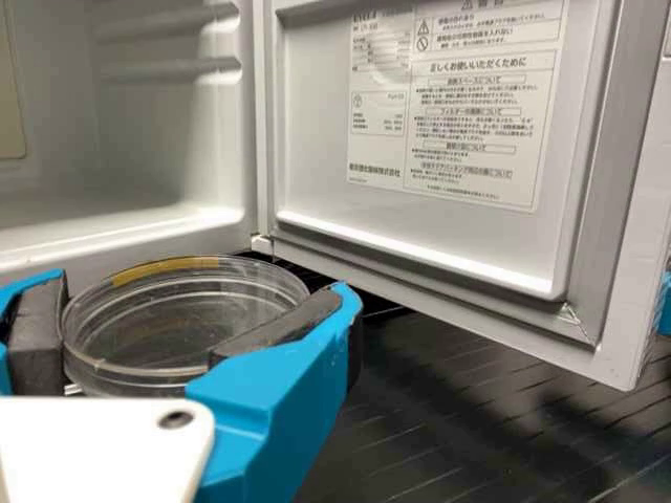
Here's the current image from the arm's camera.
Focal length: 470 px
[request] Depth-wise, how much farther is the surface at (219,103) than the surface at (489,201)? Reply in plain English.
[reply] Something like 17.7 cm.
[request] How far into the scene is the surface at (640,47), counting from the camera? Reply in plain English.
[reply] I'd say 21.4 cm.
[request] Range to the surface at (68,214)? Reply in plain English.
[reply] Somewhere near 46.2 cm.
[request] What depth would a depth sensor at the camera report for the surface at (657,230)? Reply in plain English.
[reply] Somewhere near 22.2 cm.
